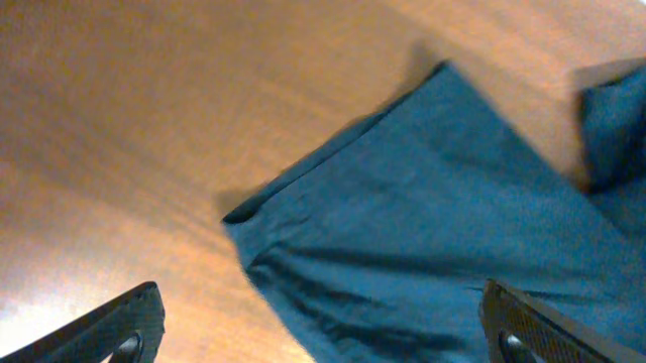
- Straight-line distance, gripper fingertips to the navy cloth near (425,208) in inches? Use a full sentence.
- The separation between the fingertips and the navy cloth measures 9.4 inches.
